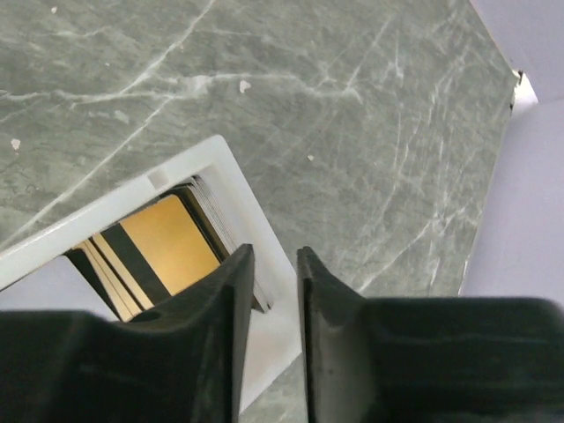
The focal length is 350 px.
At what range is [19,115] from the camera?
179 mm

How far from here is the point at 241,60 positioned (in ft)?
0.809

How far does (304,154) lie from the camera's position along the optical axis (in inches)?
11.02

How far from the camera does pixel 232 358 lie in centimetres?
9.9

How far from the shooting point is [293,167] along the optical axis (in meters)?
0.275

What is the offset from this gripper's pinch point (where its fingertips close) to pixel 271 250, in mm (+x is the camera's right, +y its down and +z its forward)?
(-6, 5, 32)

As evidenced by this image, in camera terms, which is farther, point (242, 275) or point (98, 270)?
point (98, 270)

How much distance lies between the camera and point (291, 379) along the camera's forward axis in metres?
0.280

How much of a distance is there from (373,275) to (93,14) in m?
0.291

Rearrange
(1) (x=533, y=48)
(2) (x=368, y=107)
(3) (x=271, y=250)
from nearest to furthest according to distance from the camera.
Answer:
(3) (x=271, y=250) → (2) (x=368, y=107) → (1) (x=533, y=48)

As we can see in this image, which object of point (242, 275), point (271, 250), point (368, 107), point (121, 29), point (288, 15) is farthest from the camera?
point (368, 107)

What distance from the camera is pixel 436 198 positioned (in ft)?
1.245

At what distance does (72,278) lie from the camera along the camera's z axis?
18.3 cm

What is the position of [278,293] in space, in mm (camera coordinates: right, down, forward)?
(-6, 47, 192)

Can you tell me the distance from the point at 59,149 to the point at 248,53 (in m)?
0.140

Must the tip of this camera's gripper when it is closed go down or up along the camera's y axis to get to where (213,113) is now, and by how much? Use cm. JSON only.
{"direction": "up", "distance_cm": 8.2}

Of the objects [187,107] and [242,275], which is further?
[187,107]

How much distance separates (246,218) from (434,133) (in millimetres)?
285

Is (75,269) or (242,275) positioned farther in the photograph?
(75,269)

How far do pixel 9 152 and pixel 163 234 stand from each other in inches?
3.45

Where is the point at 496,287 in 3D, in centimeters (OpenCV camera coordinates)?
(26.6, 10.1, 43.9)

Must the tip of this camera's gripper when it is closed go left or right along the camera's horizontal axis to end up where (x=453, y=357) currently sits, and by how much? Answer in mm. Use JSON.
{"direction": "right", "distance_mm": 18}

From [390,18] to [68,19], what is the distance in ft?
0.893

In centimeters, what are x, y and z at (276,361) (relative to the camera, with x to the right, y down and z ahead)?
(-0.6, 8.0, 18.0)

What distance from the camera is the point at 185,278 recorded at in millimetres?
210

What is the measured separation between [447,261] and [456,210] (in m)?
0.061

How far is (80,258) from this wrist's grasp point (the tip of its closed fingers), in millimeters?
115
